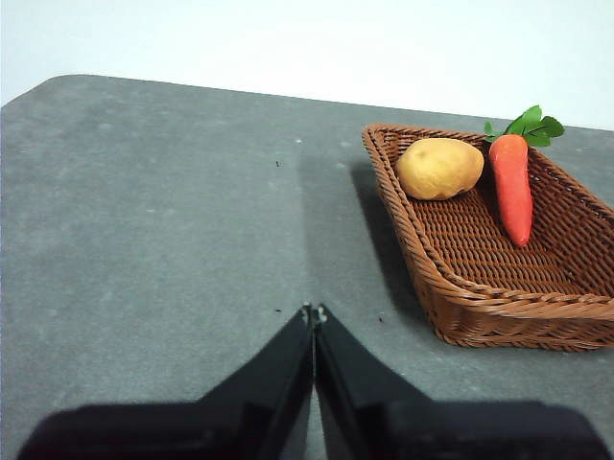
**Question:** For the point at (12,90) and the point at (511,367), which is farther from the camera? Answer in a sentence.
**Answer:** The point at (12,90) is more distant.

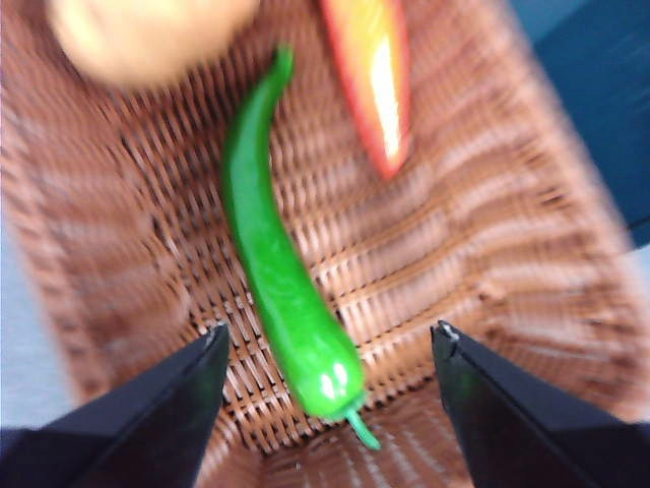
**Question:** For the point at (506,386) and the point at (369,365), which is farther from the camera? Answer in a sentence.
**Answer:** The point at (369,365) is more distant.

